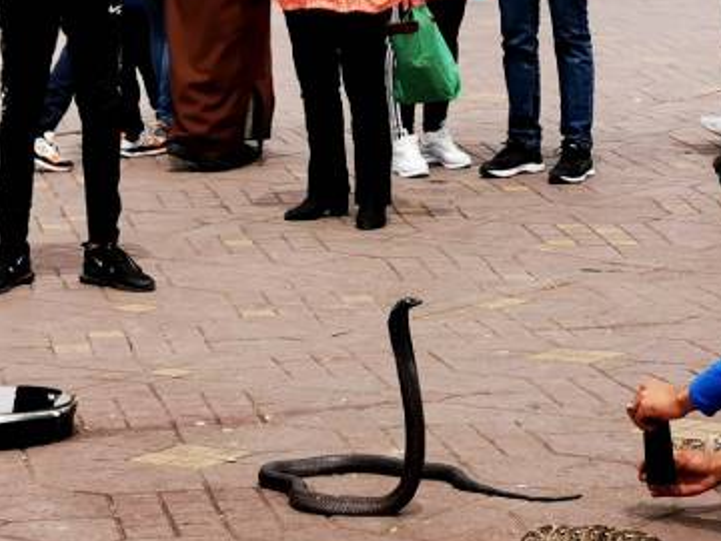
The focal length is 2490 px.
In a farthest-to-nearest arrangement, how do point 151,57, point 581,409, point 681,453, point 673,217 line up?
point 151,57
point 673,217
point 581,409
point 681,453

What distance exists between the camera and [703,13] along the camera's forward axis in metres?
18.2

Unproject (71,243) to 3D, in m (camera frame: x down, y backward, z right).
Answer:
(-0.11, -10.17, -1.17)

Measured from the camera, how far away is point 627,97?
13895 millimetres

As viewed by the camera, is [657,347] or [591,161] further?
[591,161]

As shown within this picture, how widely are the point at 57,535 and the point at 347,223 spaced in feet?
14.9

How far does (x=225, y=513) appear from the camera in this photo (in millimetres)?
6249

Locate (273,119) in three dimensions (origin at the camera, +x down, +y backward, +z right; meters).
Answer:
(-0.79, -13.18, -0.46)

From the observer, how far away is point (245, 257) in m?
9.80

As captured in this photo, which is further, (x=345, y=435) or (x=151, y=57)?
(x=151, y=57)

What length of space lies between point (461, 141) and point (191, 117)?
1472 mm

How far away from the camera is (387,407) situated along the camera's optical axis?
7.38 m

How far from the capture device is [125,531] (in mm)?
6093

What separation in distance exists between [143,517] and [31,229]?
4.39 metres

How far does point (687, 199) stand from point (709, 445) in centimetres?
432

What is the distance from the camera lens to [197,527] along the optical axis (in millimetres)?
6125

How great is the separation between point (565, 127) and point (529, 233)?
1172 mm

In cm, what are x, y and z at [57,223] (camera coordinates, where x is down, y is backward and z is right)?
(-20, -1059, -128)

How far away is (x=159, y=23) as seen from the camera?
12.4 metres

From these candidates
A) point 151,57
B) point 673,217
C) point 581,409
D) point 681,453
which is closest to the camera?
point 681,453

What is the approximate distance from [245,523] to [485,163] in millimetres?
5615

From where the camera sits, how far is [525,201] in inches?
429

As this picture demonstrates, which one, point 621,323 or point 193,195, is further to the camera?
point 193,195
